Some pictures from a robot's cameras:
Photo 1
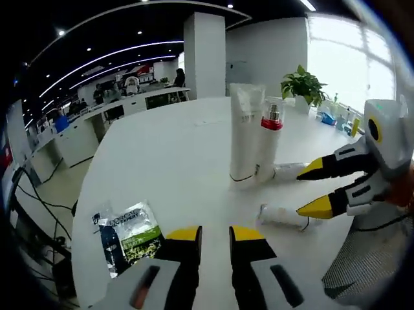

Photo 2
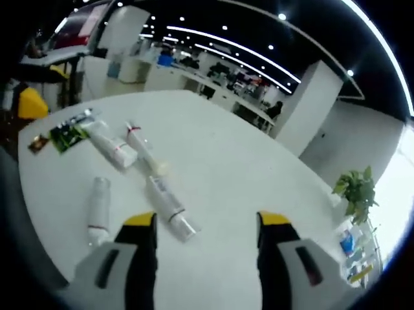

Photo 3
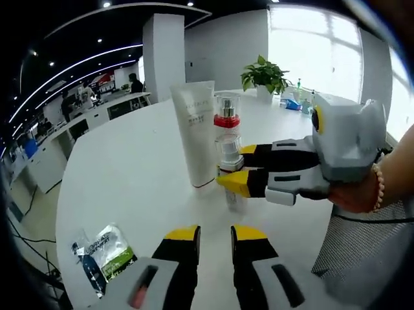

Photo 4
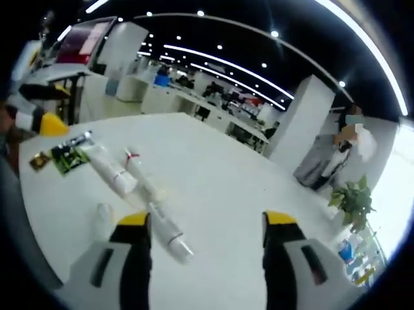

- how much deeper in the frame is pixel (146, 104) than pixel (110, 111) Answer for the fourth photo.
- 54.6 cm
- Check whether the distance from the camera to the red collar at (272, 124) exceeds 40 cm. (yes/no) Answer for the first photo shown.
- no
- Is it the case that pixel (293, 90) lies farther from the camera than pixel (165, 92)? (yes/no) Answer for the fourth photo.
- yes
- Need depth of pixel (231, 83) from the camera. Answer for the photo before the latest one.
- 242.1 cm
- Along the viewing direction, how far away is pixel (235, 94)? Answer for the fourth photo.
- 481.0 cm
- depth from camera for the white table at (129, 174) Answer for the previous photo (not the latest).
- 29.1 cm
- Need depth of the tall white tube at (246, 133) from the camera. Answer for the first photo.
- 18.4 cm
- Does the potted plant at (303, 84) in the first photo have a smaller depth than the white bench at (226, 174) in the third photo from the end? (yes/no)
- no
